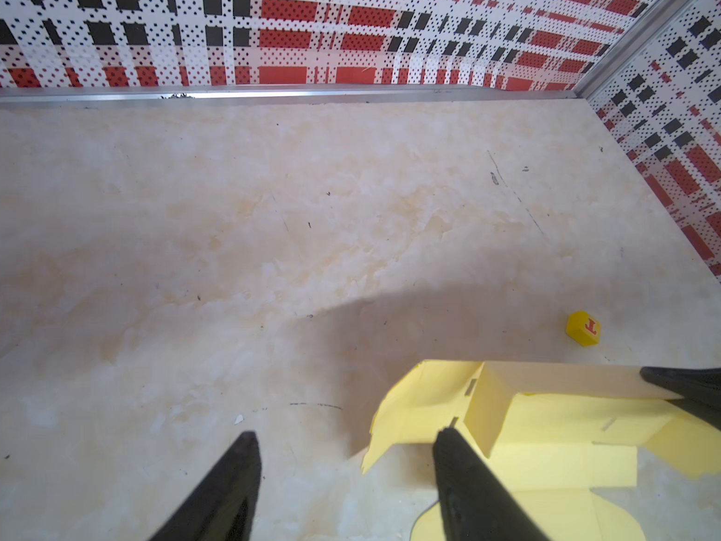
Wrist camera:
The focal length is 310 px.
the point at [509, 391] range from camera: 19.9 cm
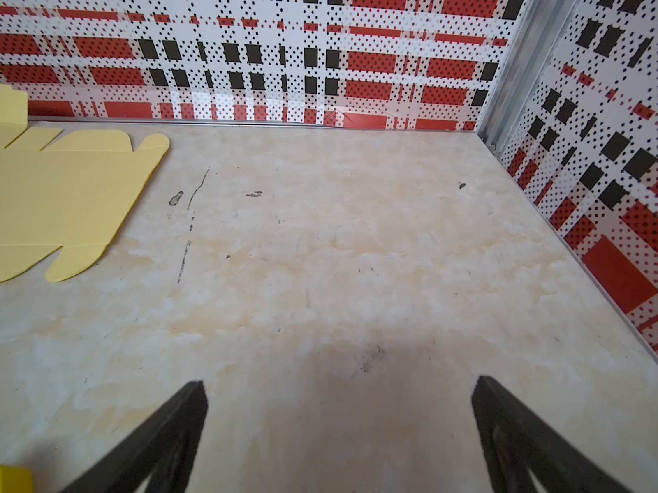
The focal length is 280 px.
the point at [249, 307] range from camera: 20.6 cm
